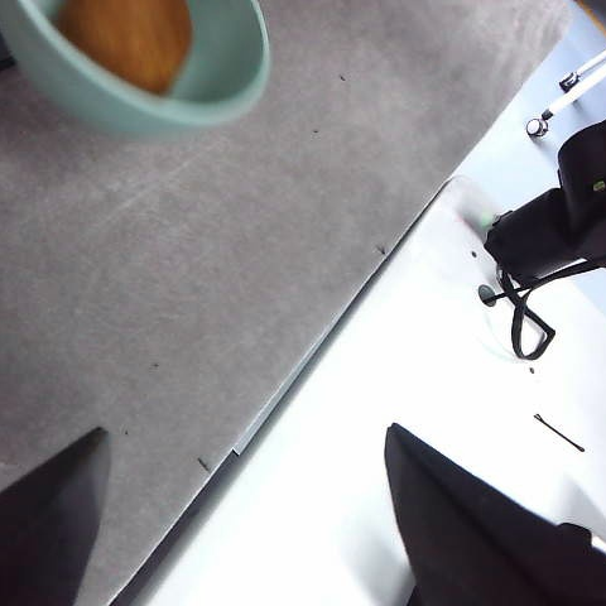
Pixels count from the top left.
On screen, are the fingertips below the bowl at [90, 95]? yep
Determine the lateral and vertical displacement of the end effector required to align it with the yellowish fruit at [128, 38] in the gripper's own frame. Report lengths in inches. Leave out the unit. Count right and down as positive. [-2.3, -3.7]
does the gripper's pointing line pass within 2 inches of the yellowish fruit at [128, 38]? nope
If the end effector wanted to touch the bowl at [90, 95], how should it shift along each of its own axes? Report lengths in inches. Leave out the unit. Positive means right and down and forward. [-2.7, -2.7, 6.1]
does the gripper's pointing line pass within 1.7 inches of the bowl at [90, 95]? nope
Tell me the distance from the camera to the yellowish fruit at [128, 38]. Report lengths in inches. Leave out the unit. 10.7
